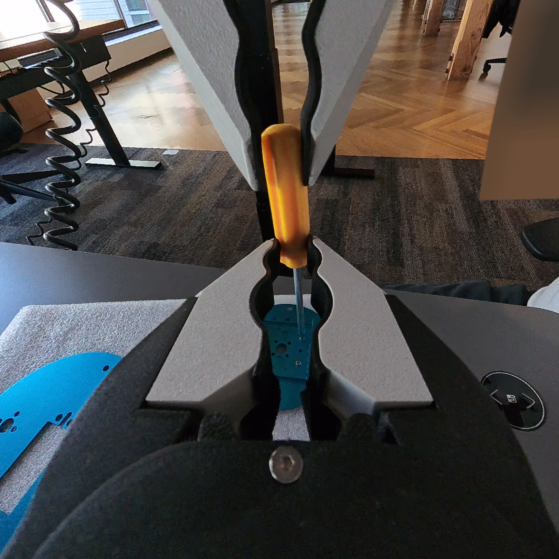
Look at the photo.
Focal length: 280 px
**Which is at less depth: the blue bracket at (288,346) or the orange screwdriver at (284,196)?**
The orange screwdriver.

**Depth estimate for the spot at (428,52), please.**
About 3.41 meters.

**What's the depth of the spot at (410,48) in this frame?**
About 3.59 meters.

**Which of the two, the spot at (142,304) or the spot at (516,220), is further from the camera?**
The spot at (516,220).

